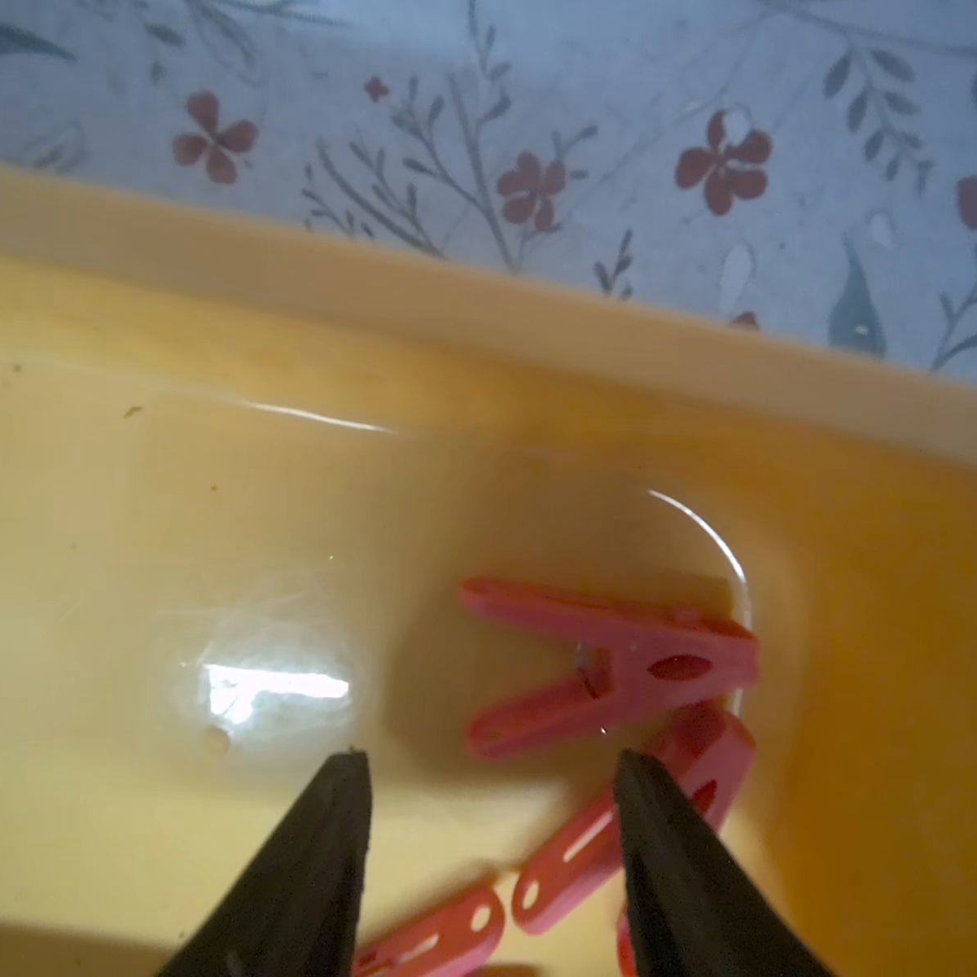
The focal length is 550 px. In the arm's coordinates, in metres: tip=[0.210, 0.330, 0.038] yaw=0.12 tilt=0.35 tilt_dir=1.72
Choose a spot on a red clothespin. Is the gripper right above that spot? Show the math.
Red clothespin: pixel (668, 656)
Going straight down, the gripper lands at: (494, 750)
Offset right in the image ≈ 0.032 m
Offset up in the image ≈ 0.020 m
Image right, in the arm's axes = (cos(yaw), sin(yaw)) = (cos(0.12), sin(0.12)) = (0.993, 0.120)
Image up, in the arm's axes = (-sin(yaw), cos(yaw)) = (-0.120, 0.993)
Move = offset right * image right + offset up * image up = 0.032 * (0.993, 0.120) + 0.020 * (-0.120, 0.993) = (0.029, 0.024) m
Target = tip + move = (0.210, 0.330) + (0.029, 0.024) = (0.239, 0.354) m
Length of the move = sqrt(0.029^2 + 0.024^2) = 0.038 m
Lined up (within 0.02 m)? 0.038 >= 0.02, so no
